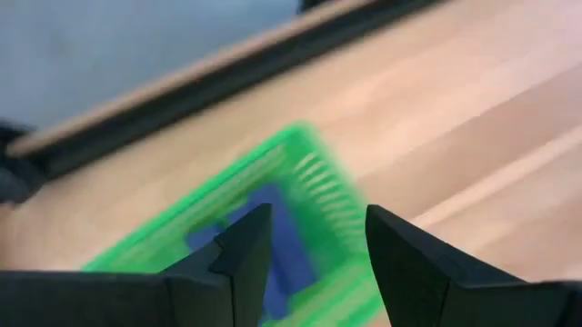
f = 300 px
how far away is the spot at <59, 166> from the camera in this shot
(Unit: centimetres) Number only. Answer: 18.2
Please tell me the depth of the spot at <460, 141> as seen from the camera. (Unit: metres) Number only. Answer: 0.223
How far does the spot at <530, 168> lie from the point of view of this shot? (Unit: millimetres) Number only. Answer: 225
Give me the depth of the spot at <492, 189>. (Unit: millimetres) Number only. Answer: 221
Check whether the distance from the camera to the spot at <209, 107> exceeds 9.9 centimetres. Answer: yes
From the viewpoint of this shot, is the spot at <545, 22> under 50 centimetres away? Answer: yes
